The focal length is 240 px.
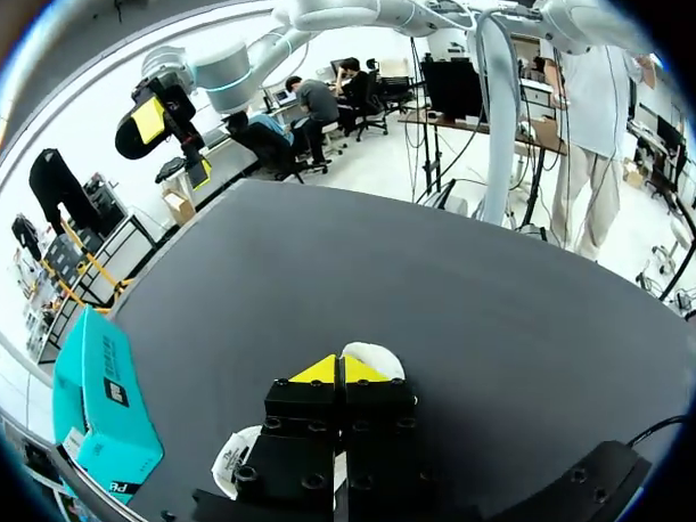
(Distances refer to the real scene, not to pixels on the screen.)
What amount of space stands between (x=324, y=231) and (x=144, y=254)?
3.040 m

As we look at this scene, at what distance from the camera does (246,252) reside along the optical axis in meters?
0.519

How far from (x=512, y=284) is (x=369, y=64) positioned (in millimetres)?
3300

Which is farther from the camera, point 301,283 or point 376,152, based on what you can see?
point 376,152

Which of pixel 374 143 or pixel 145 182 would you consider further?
pixel 374 143

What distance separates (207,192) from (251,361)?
300.0cm

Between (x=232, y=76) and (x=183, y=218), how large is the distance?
2079 millimetres

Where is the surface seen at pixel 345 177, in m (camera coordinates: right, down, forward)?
(-0.020, -0.834, 2.302)

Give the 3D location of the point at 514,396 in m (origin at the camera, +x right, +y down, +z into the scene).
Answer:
(0.203, 0.161, 0.205)

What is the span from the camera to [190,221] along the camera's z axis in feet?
2.515

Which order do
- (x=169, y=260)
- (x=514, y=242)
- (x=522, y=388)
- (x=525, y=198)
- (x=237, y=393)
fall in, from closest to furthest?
(x=522, y=388)
(x=237, y=393)
(x=514, y=242)
(x=169, y=260)
(x=525, y=198)

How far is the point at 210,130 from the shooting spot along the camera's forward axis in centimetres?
229.0

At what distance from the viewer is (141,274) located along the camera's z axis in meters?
0.626

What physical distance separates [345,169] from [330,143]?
3.010ft

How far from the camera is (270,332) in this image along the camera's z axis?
357 mm

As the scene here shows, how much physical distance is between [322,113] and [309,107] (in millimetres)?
171

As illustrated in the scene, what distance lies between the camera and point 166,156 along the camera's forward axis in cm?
203.2

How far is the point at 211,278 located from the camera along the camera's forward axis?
488mm

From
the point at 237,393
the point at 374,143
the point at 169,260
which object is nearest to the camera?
the point at 237,393

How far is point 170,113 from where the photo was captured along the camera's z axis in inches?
7.17

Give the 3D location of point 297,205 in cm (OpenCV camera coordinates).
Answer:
(-12.8, -14.2, 60.0)

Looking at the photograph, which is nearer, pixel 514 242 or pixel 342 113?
pixel 514 242

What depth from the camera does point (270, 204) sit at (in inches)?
25.45
